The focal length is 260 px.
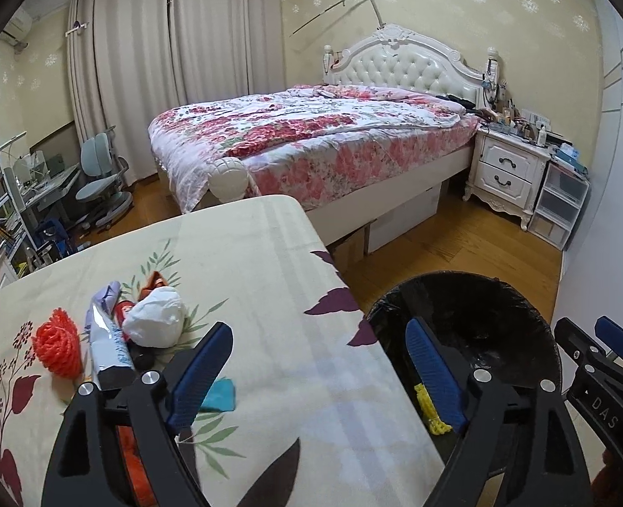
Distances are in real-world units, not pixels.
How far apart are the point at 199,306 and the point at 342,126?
0.76m

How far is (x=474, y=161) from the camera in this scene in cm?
140.0

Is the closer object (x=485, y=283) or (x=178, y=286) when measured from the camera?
(x=178, y=286)

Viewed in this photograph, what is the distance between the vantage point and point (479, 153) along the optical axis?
4.396 ft

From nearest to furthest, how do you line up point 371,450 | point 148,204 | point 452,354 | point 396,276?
point 452,354, point 371,450, point 396,276, point 148,204

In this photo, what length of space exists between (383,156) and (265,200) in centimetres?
65.1

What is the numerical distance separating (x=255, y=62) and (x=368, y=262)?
8.894 feet

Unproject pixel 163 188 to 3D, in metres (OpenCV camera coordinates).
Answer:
(-1.434, -0.630, 2.151)

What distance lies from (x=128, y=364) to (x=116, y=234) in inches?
80.36

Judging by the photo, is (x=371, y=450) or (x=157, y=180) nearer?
(x=371, y=450)

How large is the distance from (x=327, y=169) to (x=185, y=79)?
2.44 m

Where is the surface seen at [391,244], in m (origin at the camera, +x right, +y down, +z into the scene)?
(0.405, -0.046, 1.275)

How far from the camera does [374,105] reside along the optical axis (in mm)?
1187

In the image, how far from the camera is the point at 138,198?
6.738ft

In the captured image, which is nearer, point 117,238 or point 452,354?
point 452,354

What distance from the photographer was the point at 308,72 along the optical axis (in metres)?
2.64

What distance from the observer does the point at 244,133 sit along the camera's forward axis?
25.65 inches

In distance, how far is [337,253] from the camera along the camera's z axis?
1011 mm

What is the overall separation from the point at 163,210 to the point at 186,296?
1.94 meters

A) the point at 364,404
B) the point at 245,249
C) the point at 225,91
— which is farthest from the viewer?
the point at 225,91

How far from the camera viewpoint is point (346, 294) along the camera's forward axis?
22.7 cm

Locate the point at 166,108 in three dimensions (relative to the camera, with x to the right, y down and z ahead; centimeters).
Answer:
(-149.8, -149.9, 204.8)

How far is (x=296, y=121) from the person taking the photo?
2.451 feet
